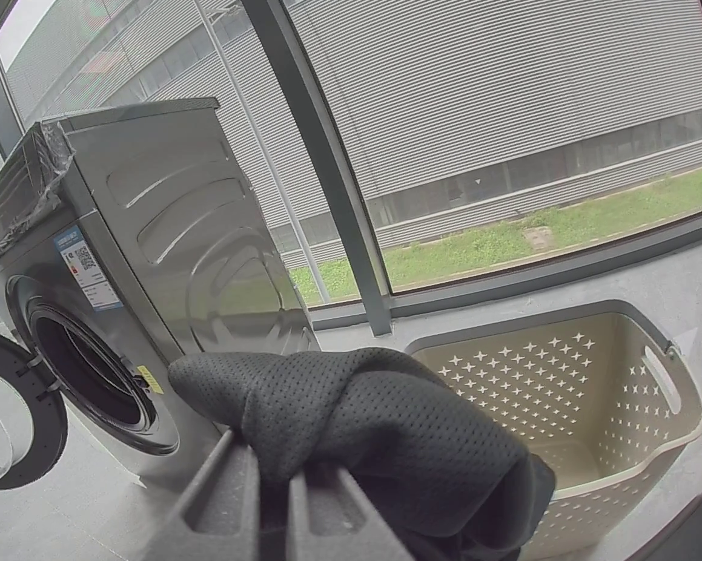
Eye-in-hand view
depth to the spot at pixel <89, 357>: 0.563 m.
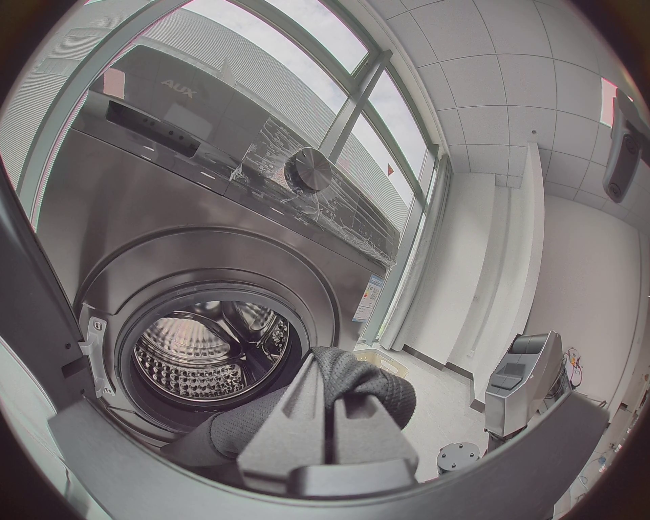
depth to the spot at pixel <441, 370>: 1.755 m.
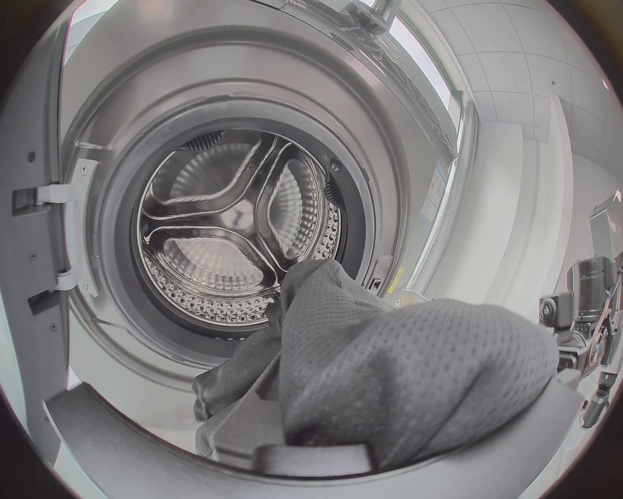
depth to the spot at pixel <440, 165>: 0.246 m.
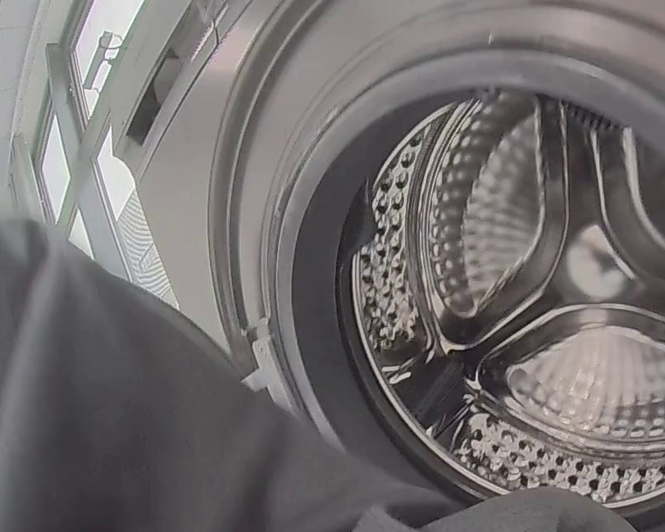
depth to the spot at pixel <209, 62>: 0.302 m.
